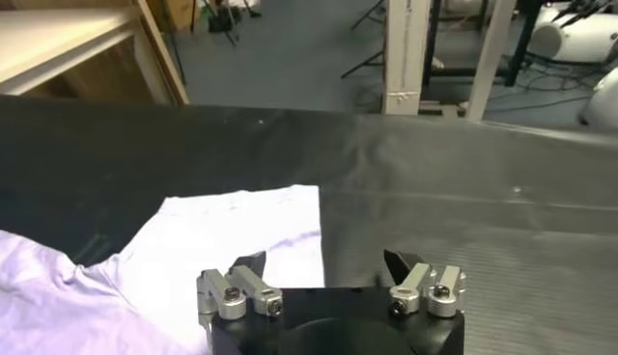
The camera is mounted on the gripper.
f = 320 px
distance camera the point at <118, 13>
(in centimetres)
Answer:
Its depth is about 99.4 centimetres.
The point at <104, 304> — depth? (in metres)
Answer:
About 0.235 metres from the camera.
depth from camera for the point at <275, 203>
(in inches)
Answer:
11.7 inches from the camera.
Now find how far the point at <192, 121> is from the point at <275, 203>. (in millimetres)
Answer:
Around 207 millimetres, point to point.
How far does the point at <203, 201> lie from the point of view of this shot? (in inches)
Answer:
Roughly 12.2 inches.
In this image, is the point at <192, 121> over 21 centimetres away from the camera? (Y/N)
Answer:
Y
